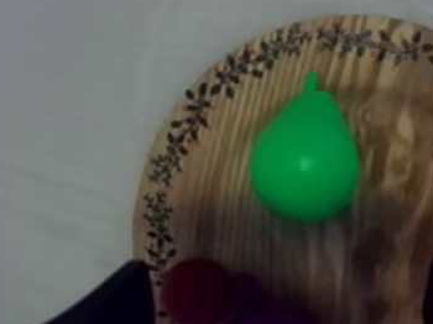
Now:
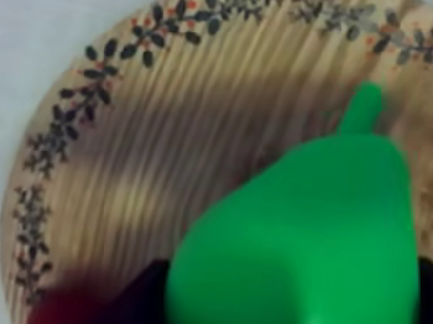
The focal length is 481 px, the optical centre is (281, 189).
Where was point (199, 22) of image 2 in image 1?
[260, 63]
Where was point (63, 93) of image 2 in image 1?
[173, 124]
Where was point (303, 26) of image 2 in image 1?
[328, 53]
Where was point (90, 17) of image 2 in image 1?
[183, 72]
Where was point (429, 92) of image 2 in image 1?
[421, 79]
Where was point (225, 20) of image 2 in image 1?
[276, 58]
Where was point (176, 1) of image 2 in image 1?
[242, 52]
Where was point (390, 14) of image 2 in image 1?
[382, 33]
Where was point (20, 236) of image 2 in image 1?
[150, 231]
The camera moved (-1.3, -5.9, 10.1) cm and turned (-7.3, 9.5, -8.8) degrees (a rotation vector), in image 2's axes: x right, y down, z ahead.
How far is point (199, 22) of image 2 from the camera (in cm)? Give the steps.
Match in image 1: (260, 63)
Lens distortion: too large to triangulate
Depth by eye ≈ 22.2 cm
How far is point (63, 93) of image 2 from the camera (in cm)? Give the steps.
Match in image 1: (173, 124)
Lens distortion: too large to triangulate
Depth by eye ≈ 22.7 cm
